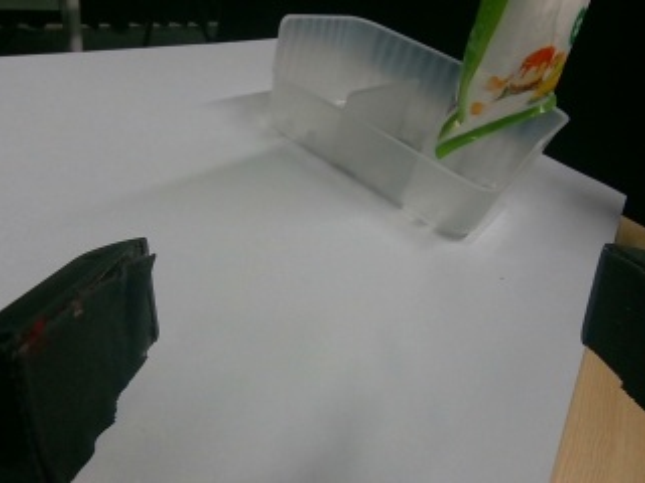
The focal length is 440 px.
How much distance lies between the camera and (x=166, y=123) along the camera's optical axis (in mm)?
364

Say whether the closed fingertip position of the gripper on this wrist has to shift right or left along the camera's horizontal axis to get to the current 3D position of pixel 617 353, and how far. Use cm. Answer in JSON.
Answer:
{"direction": "right", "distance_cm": 3.7}

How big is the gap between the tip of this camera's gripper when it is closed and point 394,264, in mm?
190

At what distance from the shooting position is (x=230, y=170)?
337 millimetres

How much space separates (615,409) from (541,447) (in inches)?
3.32

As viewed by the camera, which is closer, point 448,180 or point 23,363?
point 23,363

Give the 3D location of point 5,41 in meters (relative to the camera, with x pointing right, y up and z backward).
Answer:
(-1.277, 0.808, -1.768)

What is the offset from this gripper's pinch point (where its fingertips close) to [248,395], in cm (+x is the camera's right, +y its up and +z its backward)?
(-4.4, -6.2, -8.5)

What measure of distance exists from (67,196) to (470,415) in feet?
0.861

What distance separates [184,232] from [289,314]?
0.281ft

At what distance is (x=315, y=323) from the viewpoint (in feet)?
0.791

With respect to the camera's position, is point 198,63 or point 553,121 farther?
point 198,63

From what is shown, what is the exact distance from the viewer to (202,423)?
7.19 inches

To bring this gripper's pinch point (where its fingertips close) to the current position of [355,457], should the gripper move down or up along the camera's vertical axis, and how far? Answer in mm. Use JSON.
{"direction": "down", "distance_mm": 86}

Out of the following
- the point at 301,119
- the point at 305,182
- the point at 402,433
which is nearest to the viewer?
the point at 402,433

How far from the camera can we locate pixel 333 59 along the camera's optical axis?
0.451 meters

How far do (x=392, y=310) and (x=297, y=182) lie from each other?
137mm

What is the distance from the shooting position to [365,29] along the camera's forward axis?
0.444 metres

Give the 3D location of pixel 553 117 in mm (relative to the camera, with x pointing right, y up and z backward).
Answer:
(196, 105, -366)

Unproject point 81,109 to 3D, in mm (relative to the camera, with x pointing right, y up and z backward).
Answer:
(-190, 104, -347)

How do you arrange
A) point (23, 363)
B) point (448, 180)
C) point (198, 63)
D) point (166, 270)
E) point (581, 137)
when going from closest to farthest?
1. point (23, 363)
2. point (166, 270)
3. point (448, 180)
4. point (198, 63)
5. point (581, 137)

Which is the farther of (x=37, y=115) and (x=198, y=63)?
(x=198, y=63)

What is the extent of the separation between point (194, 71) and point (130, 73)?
0.069 metres

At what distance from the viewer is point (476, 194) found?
0.309 metres

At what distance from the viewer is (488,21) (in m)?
0.275

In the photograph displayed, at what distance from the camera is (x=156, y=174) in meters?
0.307

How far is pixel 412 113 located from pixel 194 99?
0.217 meters
